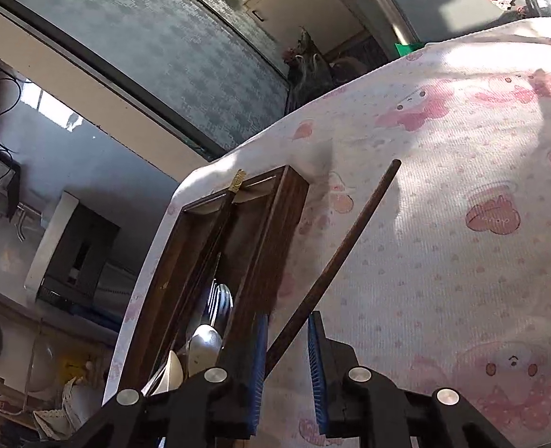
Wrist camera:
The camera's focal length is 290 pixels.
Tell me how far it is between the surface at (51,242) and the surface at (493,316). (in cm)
approx. 102.4 centimeters
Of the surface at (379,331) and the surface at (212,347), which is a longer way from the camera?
the surface at (212,347)
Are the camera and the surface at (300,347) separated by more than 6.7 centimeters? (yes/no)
yes
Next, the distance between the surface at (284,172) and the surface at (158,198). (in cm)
approx. 66.6 centimeters
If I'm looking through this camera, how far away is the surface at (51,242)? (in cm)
approx. 72.2 centimeters
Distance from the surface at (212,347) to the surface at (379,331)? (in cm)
approx. 10.8 centimeters
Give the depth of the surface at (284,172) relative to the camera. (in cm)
approx. 22.1 centimeters
